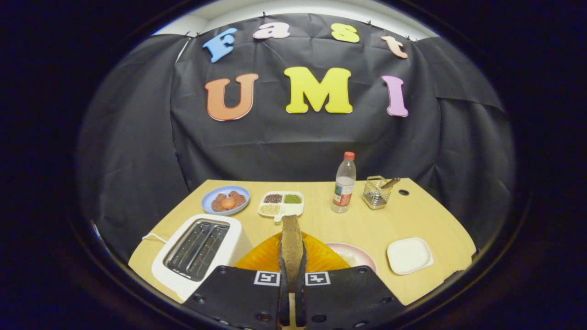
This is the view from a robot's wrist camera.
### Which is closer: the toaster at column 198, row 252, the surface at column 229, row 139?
the toaster at column 198, row 252

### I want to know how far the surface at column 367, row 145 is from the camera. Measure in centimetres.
approx. 78.5 centimetres

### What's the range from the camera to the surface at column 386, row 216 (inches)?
approx. 17.2 inches

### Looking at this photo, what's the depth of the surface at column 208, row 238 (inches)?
approx. 7.2 inches

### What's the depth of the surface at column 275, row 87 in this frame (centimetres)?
approx. 66.7 centimetres

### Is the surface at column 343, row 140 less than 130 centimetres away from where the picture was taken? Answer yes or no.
yes

